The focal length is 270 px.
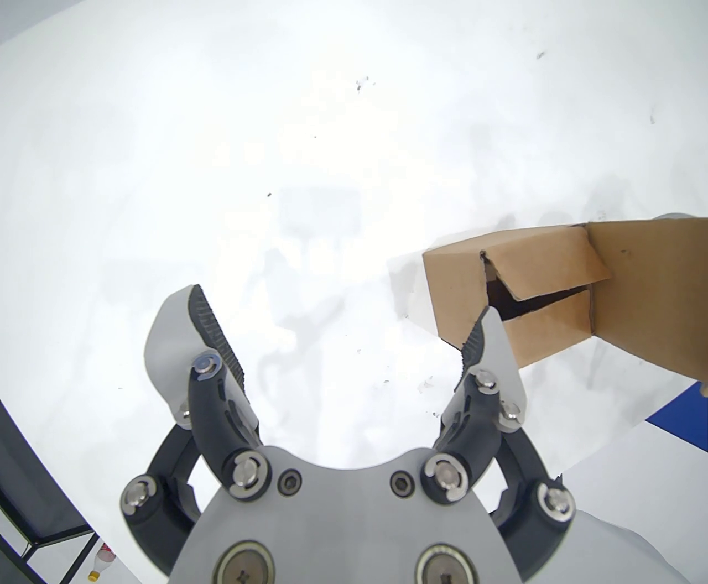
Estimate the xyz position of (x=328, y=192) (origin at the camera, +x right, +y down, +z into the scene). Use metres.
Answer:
(-0.013, -0.086, 0.214)

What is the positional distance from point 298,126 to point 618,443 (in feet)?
1.785

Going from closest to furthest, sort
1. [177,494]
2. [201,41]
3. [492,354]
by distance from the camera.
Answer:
[177,494], [492,354], [201,41]

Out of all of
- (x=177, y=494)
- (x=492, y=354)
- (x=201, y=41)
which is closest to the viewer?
(x=177, y=494)

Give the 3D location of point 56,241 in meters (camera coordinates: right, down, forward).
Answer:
(-0.223, -0.044, 0.189)

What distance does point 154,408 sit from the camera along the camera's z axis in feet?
0.721

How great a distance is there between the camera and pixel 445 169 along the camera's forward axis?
225 millimetres

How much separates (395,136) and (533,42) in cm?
16.5

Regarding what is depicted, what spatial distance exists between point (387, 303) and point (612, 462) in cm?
41.8

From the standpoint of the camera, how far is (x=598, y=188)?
251 mm

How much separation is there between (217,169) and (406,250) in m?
0.165

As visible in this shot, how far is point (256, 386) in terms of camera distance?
23.0 centimetres

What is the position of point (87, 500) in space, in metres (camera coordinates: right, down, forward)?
(-0.243, 0.190, 0.223)

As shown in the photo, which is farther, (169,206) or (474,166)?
(474,166)

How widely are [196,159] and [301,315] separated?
14.6 centimetres

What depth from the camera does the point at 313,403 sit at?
0.788 ft

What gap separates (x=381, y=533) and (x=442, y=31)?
320 millimetres

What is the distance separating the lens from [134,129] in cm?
18.6

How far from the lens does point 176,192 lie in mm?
197

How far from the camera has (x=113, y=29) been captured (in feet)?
0.561

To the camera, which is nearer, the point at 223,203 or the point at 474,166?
the point at 223,203

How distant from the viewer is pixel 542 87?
0.226 m
